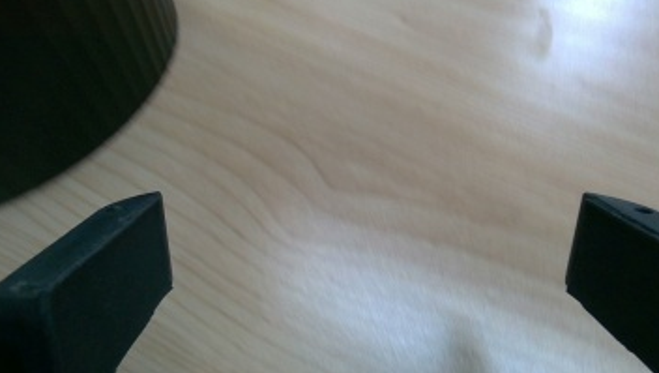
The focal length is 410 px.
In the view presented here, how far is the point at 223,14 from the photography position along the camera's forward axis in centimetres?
21.6

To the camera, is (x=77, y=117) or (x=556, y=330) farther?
(x=77, y=117)

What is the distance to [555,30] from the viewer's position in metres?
0.206

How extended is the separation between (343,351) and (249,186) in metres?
0.071

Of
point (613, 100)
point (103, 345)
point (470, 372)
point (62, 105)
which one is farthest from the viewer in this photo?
point (613, 100)

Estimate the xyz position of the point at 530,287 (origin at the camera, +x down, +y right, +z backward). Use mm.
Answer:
(35, 69, -139)

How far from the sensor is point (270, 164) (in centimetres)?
16.6

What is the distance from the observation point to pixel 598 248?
0.254 ft

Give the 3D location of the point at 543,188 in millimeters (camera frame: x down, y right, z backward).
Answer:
(1, 84, -159)

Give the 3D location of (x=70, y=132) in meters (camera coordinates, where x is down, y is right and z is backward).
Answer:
(-0.021, -0.100, -0.156)

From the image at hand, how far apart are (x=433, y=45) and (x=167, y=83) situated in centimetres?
13.0

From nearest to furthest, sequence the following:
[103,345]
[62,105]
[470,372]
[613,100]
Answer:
1. [103,345]
2. [470,372]
3. [62,105]
4. [613,100]

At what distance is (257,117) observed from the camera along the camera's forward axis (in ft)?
0.586

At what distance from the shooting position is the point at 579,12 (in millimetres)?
214

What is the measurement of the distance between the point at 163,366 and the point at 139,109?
0.111 meters

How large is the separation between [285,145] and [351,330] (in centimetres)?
7.9

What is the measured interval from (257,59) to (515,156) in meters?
0.126

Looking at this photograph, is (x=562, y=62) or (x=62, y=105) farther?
(x=562, y=62)

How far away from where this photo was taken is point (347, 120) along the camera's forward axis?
17.7cm

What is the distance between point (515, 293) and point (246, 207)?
10.1 centimetres

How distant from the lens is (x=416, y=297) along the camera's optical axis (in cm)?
13.8

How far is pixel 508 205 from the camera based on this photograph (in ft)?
0.511
